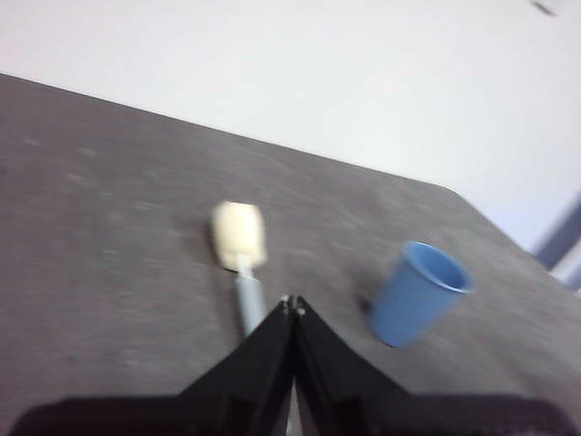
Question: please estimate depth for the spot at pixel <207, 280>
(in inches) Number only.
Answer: 18.5

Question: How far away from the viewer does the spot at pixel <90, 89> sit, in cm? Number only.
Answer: 71.3

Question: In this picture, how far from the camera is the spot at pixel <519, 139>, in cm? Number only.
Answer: 116.0

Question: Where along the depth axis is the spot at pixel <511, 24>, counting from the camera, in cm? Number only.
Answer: 93.2

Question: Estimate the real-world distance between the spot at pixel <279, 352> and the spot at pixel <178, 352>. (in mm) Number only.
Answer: 301

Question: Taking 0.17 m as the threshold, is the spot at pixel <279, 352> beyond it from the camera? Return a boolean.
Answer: false

